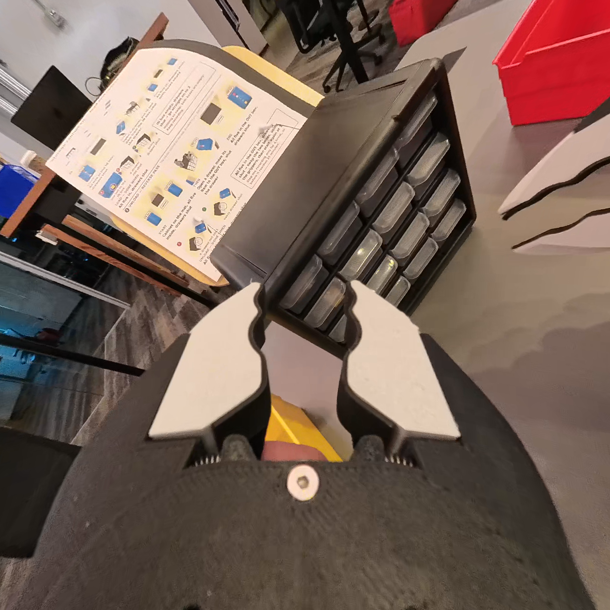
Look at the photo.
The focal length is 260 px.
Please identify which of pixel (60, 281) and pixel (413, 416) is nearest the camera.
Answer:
pixel (413, 416)
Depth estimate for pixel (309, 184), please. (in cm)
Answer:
24.6
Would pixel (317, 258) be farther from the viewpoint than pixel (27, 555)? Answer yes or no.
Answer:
no
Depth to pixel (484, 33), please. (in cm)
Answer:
52.2
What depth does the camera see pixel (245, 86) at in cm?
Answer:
39.2
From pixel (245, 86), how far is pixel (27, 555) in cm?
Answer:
153.3
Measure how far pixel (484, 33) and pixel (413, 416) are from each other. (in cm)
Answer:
81.4
